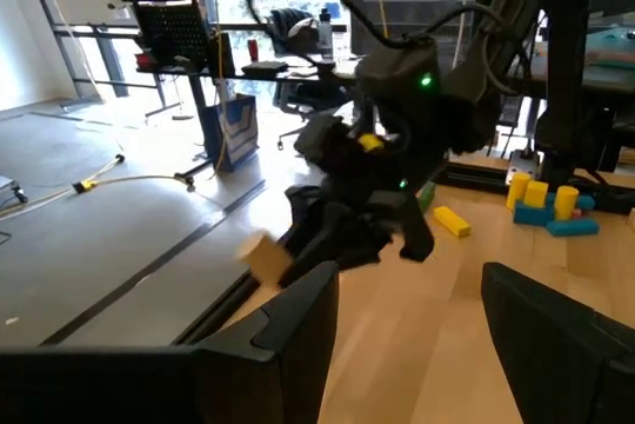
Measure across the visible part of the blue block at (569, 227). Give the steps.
Physical span: about 7.6 cm
Edge pixels: (548, 230), (598, 225)
Span in the image = sqrt((598 - 548)^2 + (230 - 225)^2) = 50 px
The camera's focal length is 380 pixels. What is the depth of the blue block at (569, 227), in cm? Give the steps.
Depth = focal length * physical span / span in the image = 380 * 7.6 / 50 = 57.8 cm
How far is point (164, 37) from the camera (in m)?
2.099
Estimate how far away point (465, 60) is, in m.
0.380
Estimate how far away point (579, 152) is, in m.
0.627
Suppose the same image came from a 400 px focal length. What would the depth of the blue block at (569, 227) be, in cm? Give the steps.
Depth = focal length * physical span / span in the image = 400 * 7.6 / 50 = 60.8 cm
